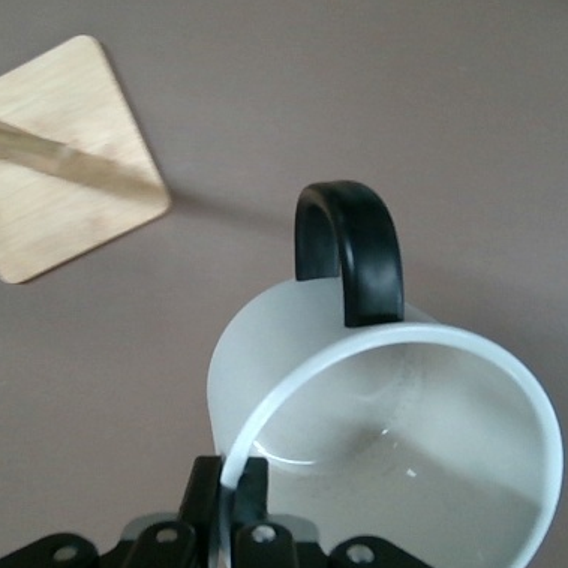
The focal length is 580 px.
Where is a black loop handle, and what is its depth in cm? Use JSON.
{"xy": [345, 233], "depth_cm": 14.0}
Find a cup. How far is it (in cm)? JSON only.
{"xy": [402, 430], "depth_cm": 21.5}
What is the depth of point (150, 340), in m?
0.496
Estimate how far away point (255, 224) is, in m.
0.482
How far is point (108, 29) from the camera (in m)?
0.480
